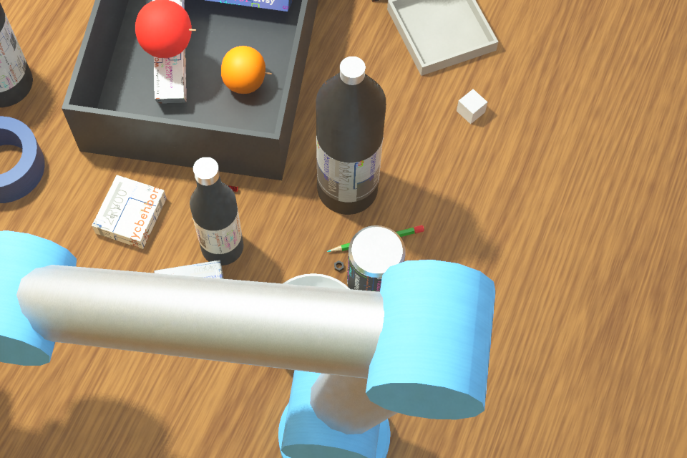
Looking at this photo, what's the depth of the cube at x=471, y=106? No need to be exact.
Answer:
5 feet
For the can at x=373, y=257 and the surface at x=391, y=127, which is farther from the camera?
Answer:
the surface at x=391, y=127
Let me know the depth of the bottle at x=349, y=138. No need to be exact.
Answer:
4 feet
How much distance separates the camera from the surface at x=397, y=93? No need to be exact.
Answer:
5 feet
